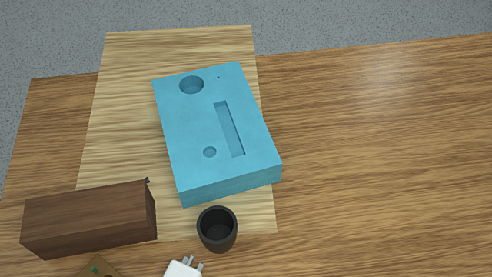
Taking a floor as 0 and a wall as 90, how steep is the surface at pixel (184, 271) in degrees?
0 degrees.
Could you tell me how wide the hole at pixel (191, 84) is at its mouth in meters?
0.041 m.
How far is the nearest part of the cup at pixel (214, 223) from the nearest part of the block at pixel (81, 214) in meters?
0.060 m.
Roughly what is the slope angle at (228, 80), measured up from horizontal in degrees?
0 degrees.
